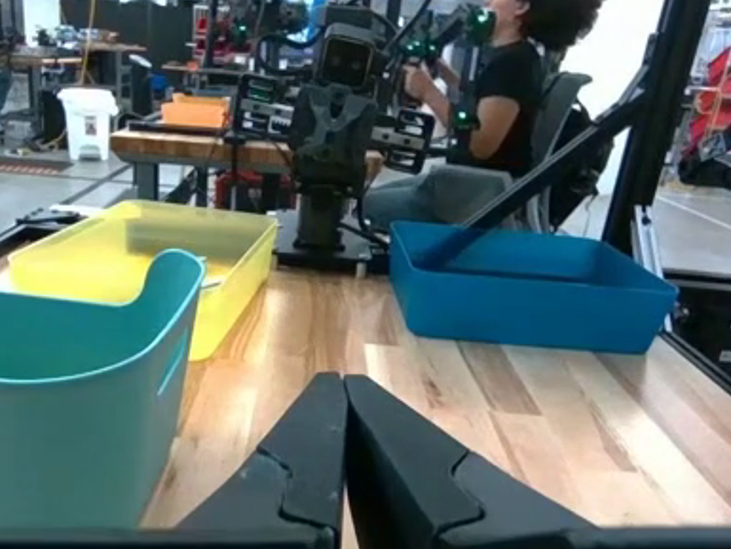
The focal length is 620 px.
distance camera the point at (323, 473)
Answer: ~6.7 centimetres
Which is more close to camera, the point at (654, 453) or the point at (354, 209)?
Answer: the point at (654, 453)
is the point at (654, 477) further away than 30 centimetres from cam
Return a boolean.
Answer: true
Of the point at (120, 483) and the point at (19, 118), which is a longer way from the camera?
Answer: the point at (19, 118)
